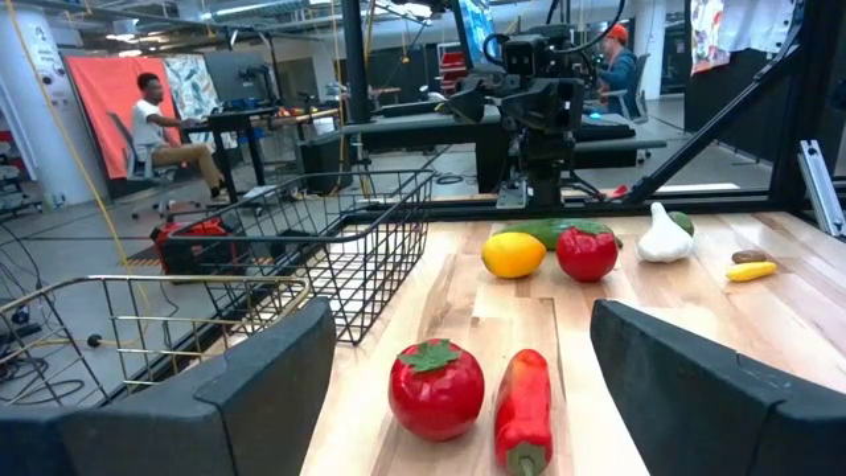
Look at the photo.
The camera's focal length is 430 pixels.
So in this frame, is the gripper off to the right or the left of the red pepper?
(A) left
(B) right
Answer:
(A) left
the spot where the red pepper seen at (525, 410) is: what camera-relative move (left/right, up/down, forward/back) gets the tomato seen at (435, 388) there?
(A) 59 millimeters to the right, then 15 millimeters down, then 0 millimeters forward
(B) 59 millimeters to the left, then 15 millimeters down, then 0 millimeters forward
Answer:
(A) 59 millimeters to the right, then 15 millimeters down, then 0 millimeters forward
